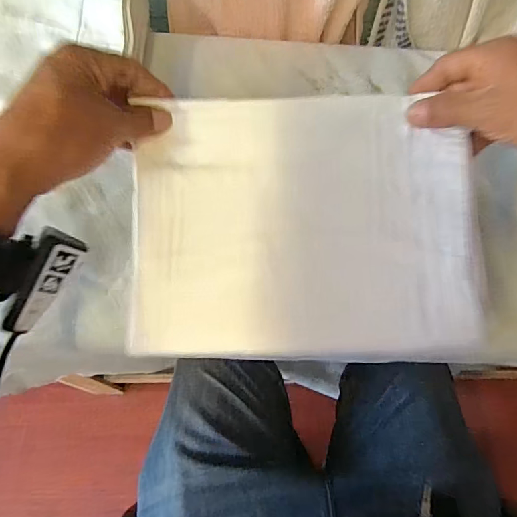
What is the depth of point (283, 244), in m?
0.316
